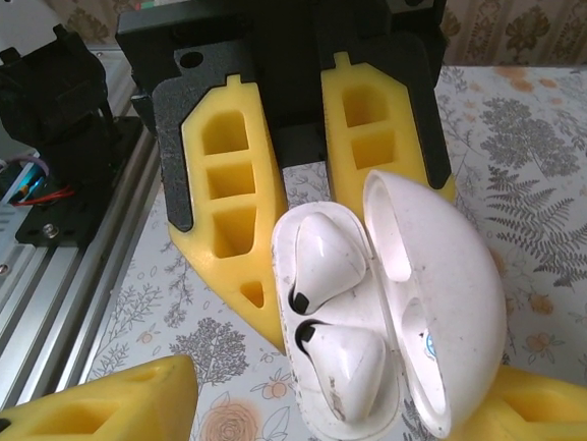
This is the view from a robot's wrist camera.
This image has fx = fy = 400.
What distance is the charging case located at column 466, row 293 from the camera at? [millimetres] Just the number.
61
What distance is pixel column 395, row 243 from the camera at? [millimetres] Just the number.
73
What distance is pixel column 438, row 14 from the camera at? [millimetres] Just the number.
120
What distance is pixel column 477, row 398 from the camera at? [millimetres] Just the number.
60
